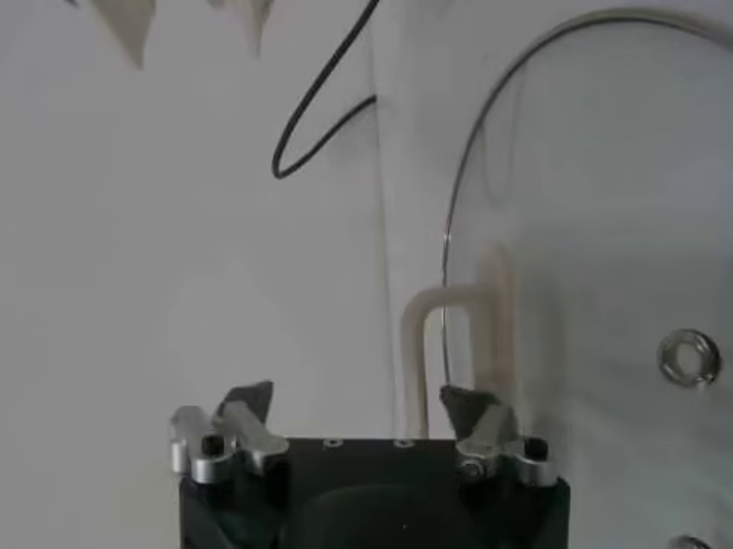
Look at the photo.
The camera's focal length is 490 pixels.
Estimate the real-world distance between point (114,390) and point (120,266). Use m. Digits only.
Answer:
0.14
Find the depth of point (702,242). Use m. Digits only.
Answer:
0.14
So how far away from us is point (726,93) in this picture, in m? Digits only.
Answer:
0.13
